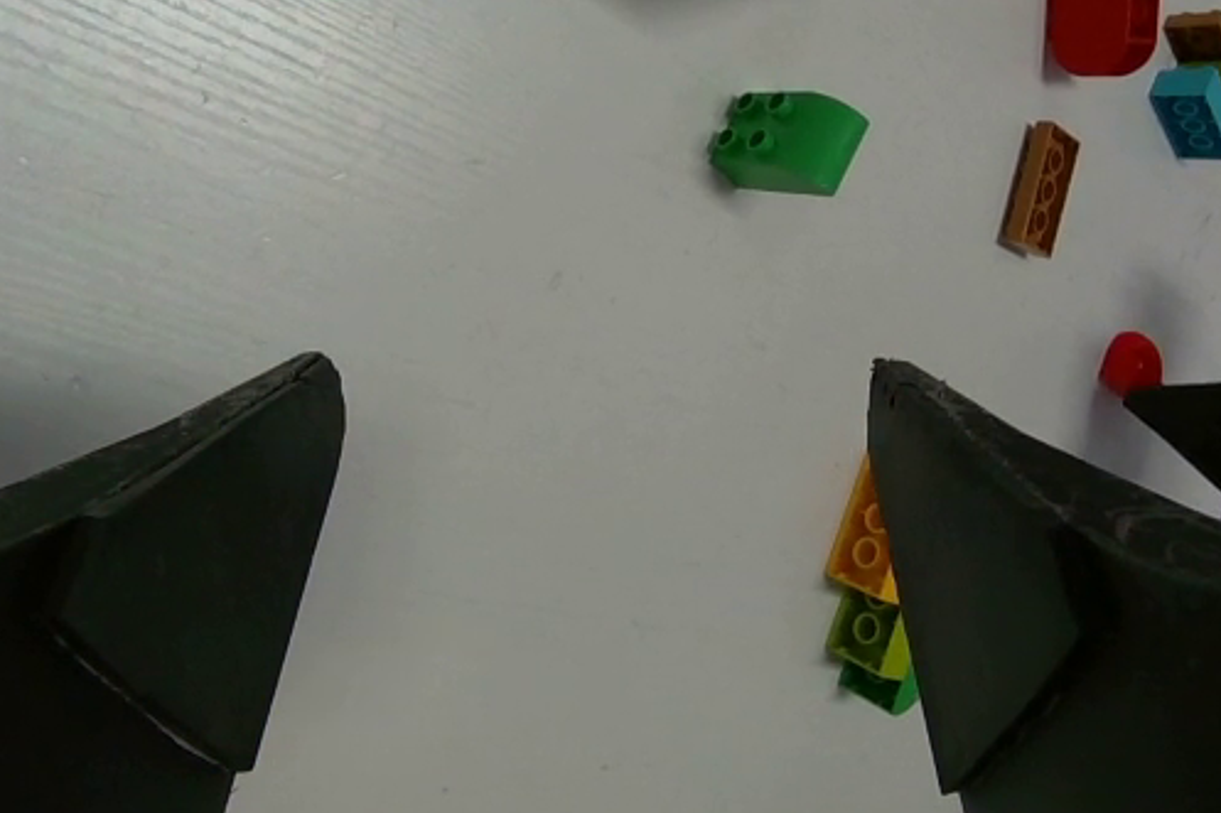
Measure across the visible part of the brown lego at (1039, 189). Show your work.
Physical size ≈ 6.8 cm
Endpoints: (1024, 252), (1056, 126)
Apparent size = √((1056 − 1024)² + (252 − 126)²) = 130 px
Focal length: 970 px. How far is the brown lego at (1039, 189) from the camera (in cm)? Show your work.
Distance from the camera = focal length × physical size / apparent size = 970 × 6.8 / 130 = 50.7 cm
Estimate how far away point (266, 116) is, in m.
0.26
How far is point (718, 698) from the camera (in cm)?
40.1
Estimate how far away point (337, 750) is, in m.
0.30
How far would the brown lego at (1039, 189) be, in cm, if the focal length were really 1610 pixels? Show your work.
Distance from the camera = focal length × physical size / apparent size = 1610 × 6.8 / 130 = 84.2 cm
